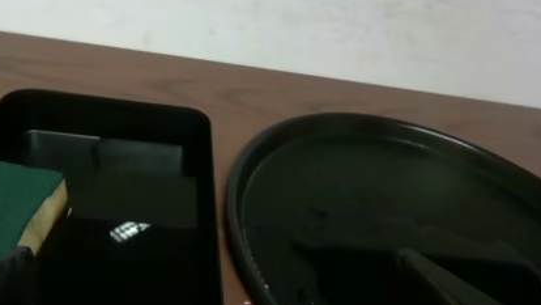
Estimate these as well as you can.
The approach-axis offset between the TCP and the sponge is 0.151 m.
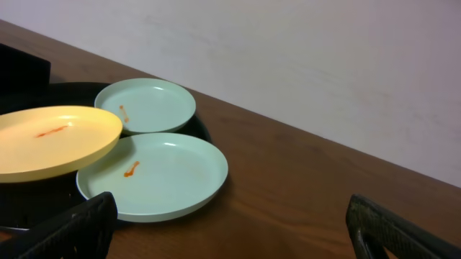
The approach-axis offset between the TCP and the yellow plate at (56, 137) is 0.220 m.
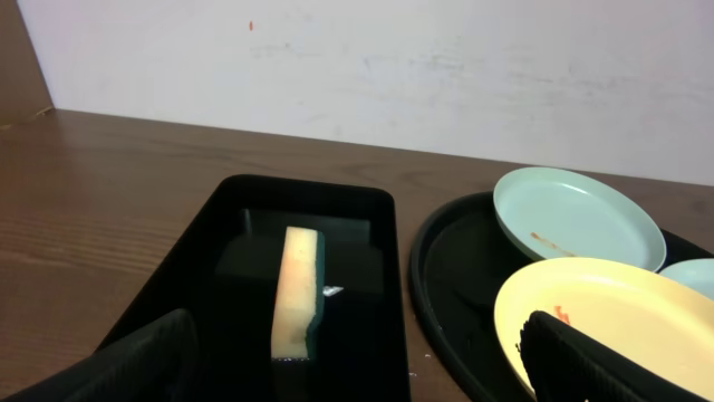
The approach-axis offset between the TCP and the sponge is 0.135 m.
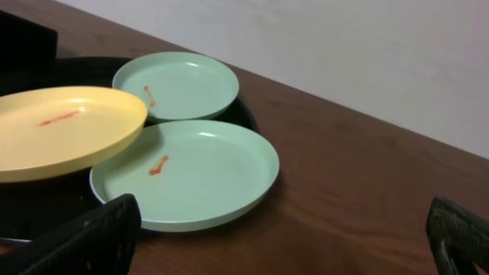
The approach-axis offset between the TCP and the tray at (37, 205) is 0.128 m.
